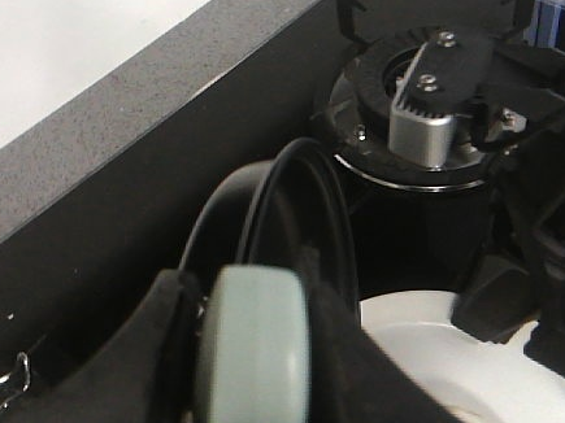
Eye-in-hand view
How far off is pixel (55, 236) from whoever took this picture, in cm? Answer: Approximately 50.3 cm
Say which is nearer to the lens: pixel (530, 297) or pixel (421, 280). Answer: Pixel (530, 297)
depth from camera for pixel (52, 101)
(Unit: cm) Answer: Approximately 59.4 cm
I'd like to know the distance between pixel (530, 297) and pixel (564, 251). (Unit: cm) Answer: Approximately 4.5 cm
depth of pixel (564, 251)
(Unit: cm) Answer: Approximately 26.8 cm
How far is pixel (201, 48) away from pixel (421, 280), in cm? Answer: Approximately 33.1 cm
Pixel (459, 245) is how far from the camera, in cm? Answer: Approximately 43.2 cm
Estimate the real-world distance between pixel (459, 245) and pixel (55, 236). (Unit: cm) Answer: Approximately 30.7 cm
